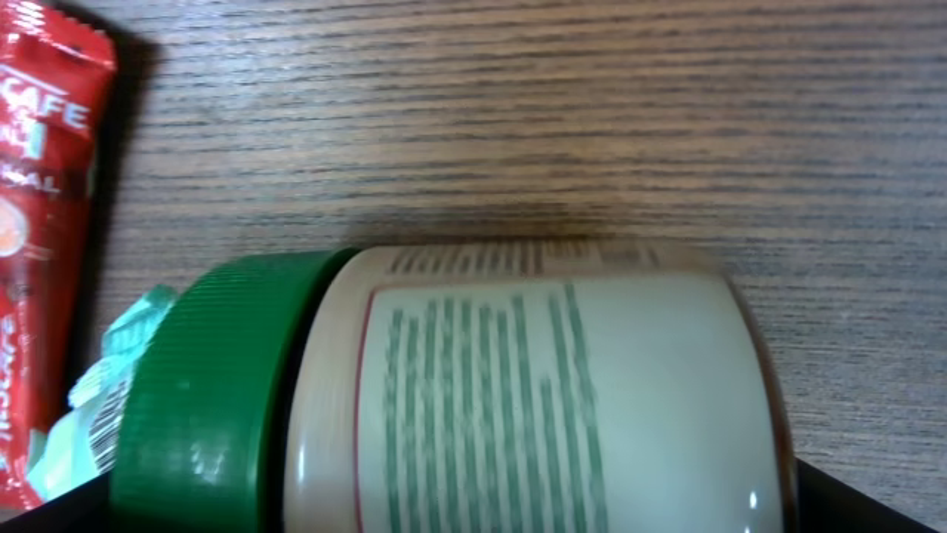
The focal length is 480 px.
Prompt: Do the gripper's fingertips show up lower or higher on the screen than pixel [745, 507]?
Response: In the photo, the gripper's fingertips appear higher than pixel [745, 507].

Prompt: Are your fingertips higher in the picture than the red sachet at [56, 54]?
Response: No.

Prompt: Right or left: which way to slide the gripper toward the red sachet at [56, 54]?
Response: I'd say left.

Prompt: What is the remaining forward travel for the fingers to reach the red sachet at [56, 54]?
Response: Something like 3.8 cm.

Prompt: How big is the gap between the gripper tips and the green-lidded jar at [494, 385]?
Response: The fingertips are 4.1 cm from the green-lidded jar at [494, 385].

